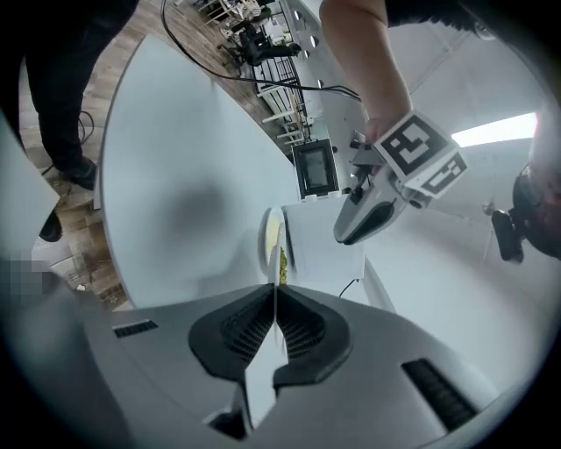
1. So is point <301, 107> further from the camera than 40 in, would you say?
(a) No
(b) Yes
(b)
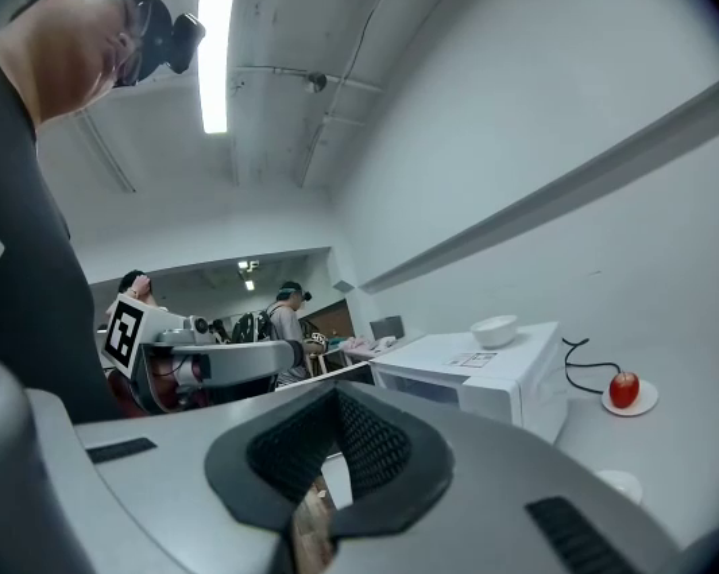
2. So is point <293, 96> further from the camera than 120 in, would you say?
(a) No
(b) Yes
(a)
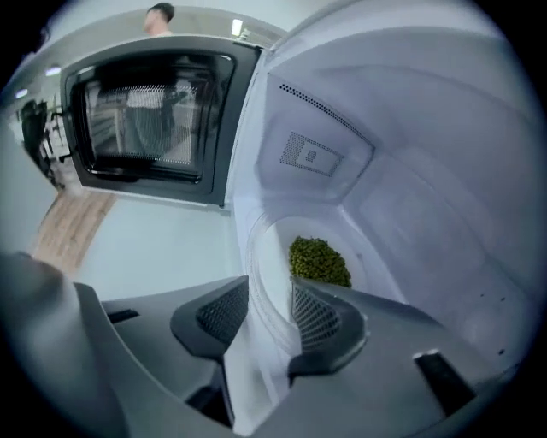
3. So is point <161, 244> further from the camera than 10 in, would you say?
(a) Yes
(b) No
(b)
